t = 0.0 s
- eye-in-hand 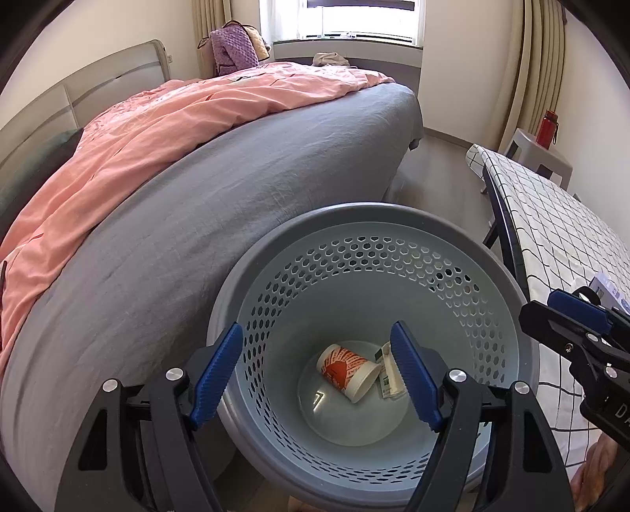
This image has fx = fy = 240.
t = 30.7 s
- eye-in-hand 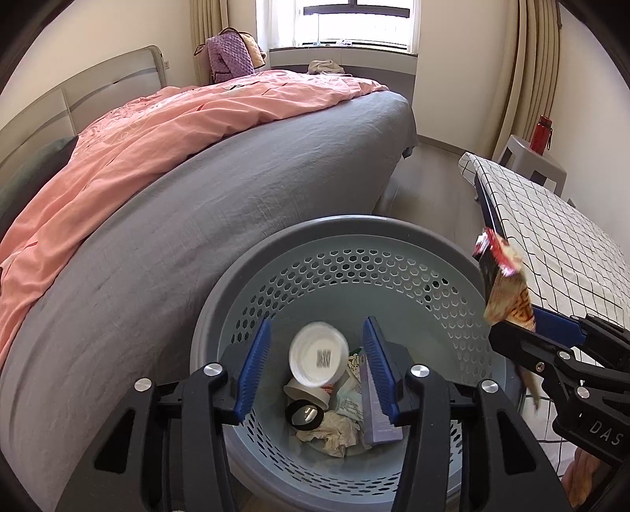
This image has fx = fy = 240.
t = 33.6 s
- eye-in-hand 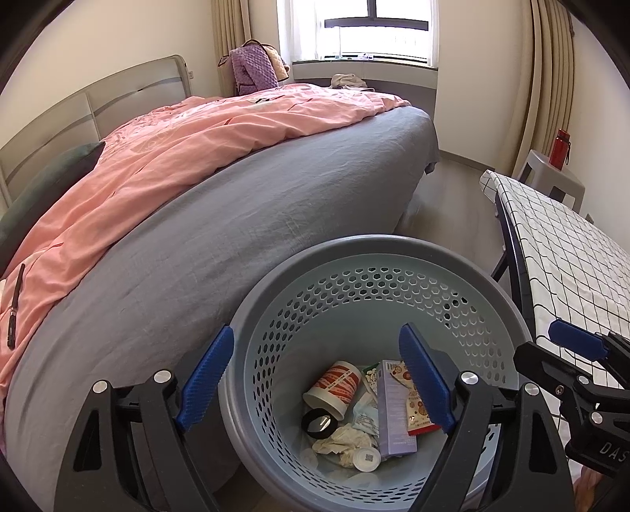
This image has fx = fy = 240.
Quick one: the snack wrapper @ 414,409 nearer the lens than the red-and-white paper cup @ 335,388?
yep
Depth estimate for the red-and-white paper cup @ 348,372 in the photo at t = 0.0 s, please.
approximately 12.3 inches
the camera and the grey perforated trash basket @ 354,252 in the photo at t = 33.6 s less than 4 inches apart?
nope
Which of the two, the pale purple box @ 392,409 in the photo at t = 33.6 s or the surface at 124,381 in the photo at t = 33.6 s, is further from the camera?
the pale purple box @ 392,409 in the photo at t = 33.6 s
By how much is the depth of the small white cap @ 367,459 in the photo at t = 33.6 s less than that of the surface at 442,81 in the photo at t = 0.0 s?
37.8 inches
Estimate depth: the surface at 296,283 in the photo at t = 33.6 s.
approximately 9.2 inches
